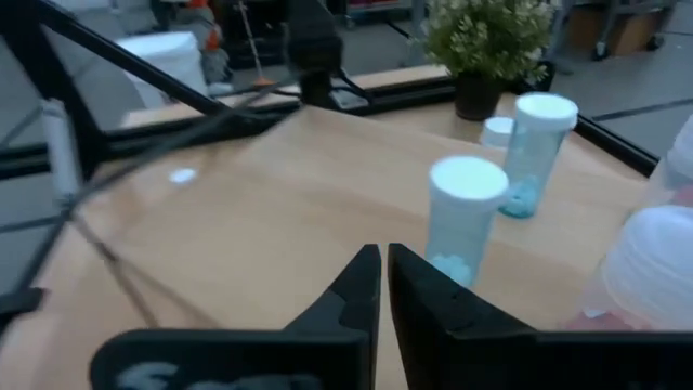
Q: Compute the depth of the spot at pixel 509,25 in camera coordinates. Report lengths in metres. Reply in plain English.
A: The range from the camera to the spot at pixel 509,25 is 0.436 metres.
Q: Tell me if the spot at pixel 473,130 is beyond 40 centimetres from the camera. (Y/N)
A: Y
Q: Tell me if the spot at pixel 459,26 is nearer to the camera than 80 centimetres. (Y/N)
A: Y
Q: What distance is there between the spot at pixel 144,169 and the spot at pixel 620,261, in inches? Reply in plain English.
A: Straight-line distance, the spot at pixel 144,169 to the spot at pixel 620,261: 22.4 inches.
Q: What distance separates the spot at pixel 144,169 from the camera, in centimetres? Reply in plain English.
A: Measured from the camera, the spot at pixel 144,169 is 51.9 centimetres away.
